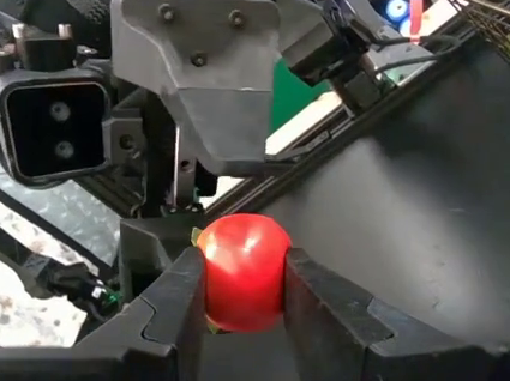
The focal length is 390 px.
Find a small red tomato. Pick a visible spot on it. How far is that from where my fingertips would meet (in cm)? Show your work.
Where the fingertips would meet: pixel (251, 268), depth ≈ 10.9 cm
Small red tomato: pixel (244, 241), depth ≈ 9.7 cm
Forward = object depth - fingertip depth = 9.7 - 10.9 = -1.2 cm
Right of the fingertips ≈ -0.3 cm
Down from the fingertips ≈ -0.9 cm
Distance = √(forward² + right² + down²) = √((-1.2)² + (-0.3)² + (-0.9)²) = 1.5 cm
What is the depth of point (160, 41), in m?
0.124
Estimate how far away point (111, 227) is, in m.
3.335
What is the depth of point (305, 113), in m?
0.654
